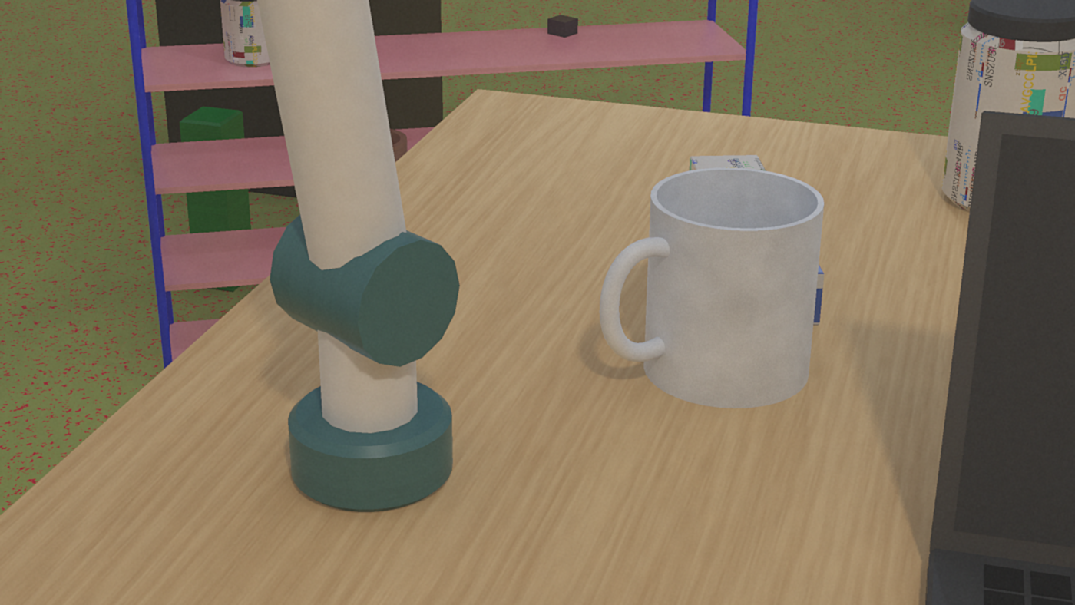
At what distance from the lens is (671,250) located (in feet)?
2.65

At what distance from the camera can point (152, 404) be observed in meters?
0.82

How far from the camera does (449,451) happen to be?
29.53 inches

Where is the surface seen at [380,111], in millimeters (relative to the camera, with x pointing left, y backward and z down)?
(66, -670, -80)

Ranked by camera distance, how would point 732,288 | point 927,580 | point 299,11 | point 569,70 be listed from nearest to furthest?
point 299,11 → point 927,580 → point 732,288 → point 569,70

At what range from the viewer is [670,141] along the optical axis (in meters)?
1.20

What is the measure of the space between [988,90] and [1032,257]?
1.287 feet

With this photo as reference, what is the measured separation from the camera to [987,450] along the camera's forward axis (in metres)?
0.68

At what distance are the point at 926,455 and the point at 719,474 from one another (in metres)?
0.10

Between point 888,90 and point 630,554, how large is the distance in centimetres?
287.1

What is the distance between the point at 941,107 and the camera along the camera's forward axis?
332.4 centimetres

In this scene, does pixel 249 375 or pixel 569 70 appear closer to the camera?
pixel 249 375

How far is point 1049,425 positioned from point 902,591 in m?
0.09

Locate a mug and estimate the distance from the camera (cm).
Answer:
(724,287), 79.7 cm

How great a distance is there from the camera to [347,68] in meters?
0.65

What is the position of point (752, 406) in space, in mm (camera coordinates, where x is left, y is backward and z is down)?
(-112, -826, 54)

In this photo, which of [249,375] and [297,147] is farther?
[249,375]

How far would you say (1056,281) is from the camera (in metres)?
0.66
